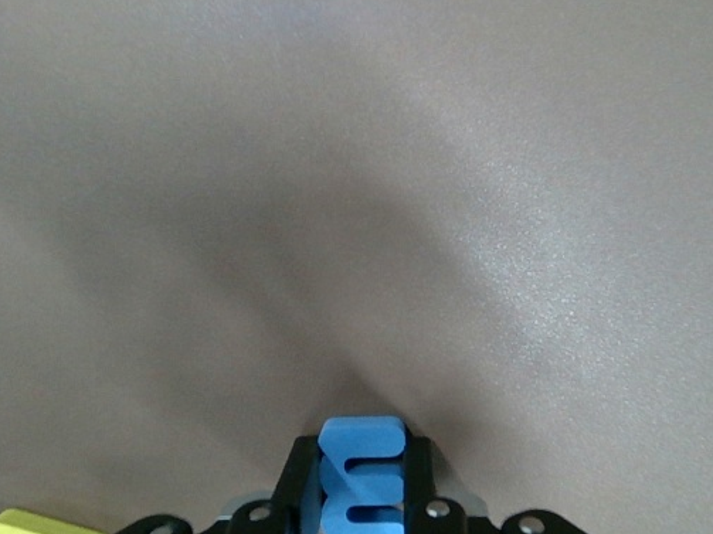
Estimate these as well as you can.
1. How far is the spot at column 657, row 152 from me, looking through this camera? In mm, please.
143
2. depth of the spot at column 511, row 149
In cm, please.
14.6
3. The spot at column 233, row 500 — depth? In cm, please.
16.2
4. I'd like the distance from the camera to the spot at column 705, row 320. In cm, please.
14.5
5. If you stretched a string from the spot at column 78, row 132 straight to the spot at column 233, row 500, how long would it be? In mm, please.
113
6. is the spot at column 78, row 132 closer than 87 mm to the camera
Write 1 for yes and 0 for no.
0
